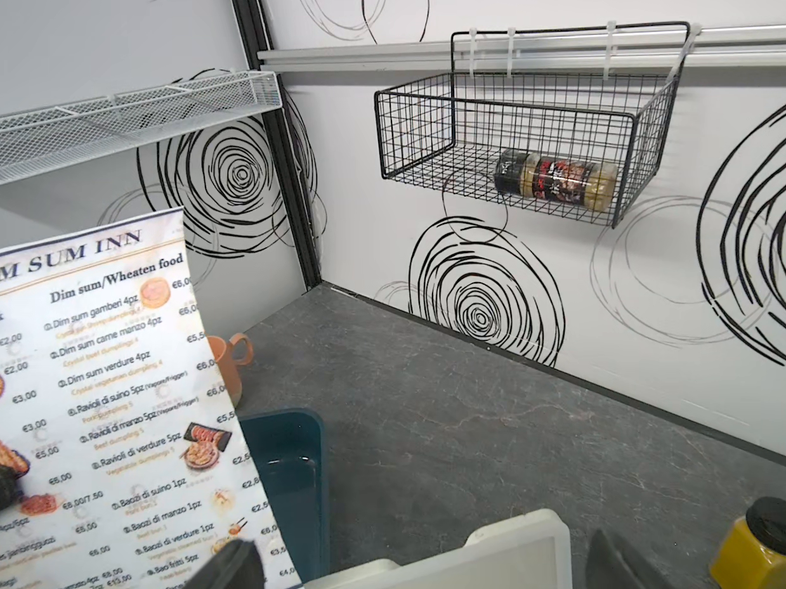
For the next grasp on the jar seen at (763,556), shift left or shift right?
A. left B. right

B.

What's the horizontal offset of the menu from the tool tip in this view?
A. left by 17.1 centimetres B. right by 17.1 centimetres

A.

Tell me how far into the scene the jar seen at (763,556) sits, measured from the camera.
A. 49.7 centimetres B. 18.0 centimetres C. 25.3 centimetres D. 35.4 centimetres

D.

On the wrist camera, does the arm need to shift up or down to be pointed dead at the jar seen at (763,556)?
A. down B. up

A.

How far in the gripper's pointing direction does the menu lie beyond the fingertips?
A. 9.5 centimetres B. 18.9 centimetres

A.

